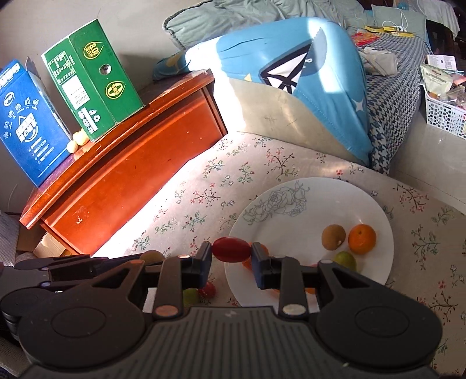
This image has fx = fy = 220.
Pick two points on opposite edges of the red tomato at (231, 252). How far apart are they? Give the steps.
Physical span ≈ 1.7 cm
Edge pixels: (231, 237), (231, 262)
Span in the image = 262 - 237 = 25 px
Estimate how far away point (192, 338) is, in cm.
4.5
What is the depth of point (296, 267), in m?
0.09
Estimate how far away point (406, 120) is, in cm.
49.9
